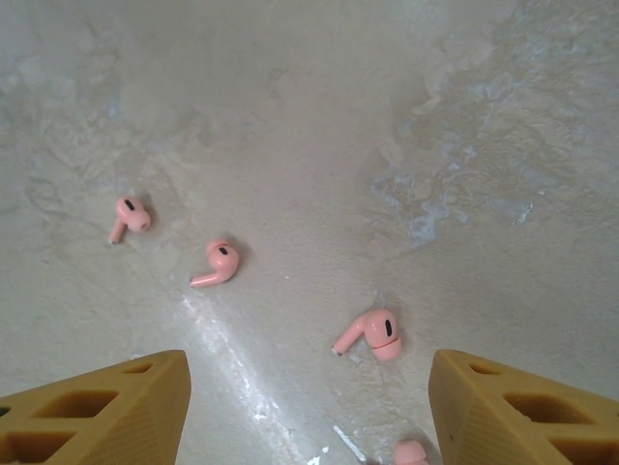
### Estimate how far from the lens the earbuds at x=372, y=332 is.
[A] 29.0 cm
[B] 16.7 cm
B

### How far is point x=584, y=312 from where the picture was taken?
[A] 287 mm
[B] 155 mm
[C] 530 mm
B

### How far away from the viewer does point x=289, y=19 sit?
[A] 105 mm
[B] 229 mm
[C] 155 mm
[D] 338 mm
B

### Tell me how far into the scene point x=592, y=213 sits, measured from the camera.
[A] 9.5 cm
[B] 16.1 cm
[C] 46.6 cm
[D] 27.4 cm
B

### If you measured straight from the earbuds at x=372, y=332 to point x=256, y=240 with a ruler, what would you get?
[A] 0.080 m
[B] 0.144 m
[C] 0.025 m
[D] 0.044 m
A

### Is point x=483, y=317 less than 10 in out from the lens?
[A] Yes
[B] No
A

